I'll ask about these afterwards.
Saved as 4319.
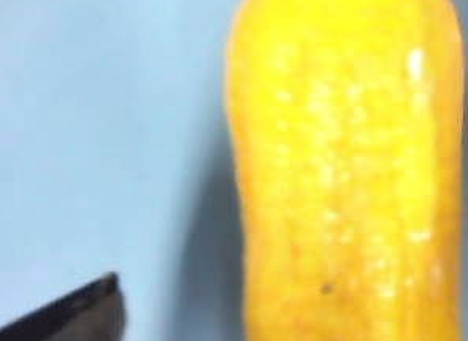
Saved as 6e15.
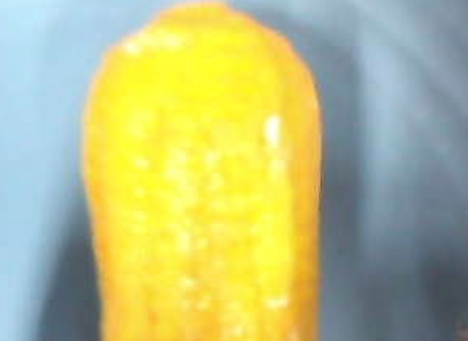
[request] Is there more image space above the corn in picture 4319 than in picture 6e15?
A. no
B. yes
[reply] A
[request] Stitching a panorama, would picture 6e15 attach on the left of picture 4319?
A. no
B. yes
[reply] A
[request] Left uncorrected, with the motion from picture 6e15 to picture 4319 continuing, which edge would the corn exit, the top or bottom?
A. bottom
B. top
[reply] B
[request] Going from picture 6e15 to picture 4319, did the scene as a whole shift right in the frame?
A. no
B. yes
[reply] B
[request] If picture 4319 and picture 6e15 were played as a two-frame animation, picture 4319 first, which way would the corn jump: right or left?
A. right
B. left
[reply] B
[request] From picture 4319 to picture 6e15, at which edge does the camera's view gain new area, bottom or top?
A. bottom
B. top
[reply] B
